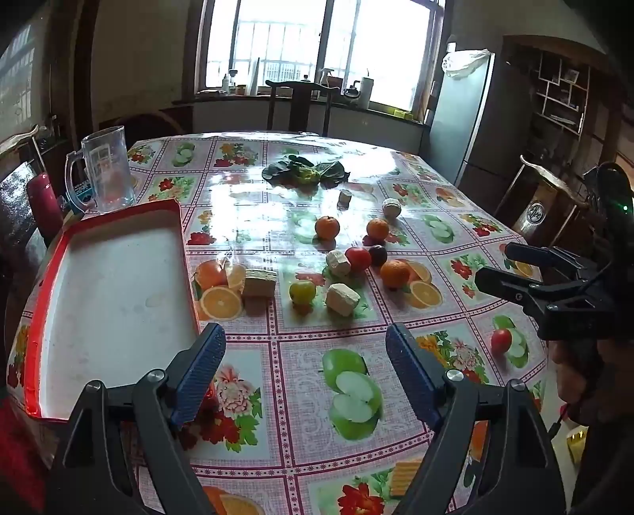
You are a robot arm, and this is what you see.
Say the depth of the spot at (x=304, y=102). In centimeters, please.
131.6
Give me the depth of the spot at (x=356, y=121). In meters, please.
1.511
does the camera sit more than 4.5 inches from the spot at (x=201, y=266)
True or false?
true
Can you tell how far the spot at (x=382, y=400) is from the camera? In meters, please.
0.181
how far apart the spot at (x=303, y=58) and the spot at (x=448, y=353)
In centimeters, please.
195.3
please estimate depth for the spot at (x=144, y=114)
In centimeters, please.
120.7
